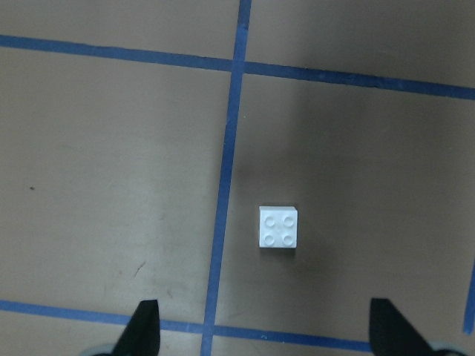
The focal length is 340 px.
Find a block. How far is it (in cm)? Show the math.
Pixel: (277, 220)
Edges: (278, 206), (278, 247)
Size in the image = 247 - 206 = 41 px
True size ≈ 3.5 cm
Depth = focal length * true size / size in the image = 340 * 3.5 / 41 = 29.0 cm
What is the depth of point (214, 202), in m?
0.31
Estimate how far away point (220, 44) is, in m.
0.30
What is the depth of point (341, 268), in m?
0.32
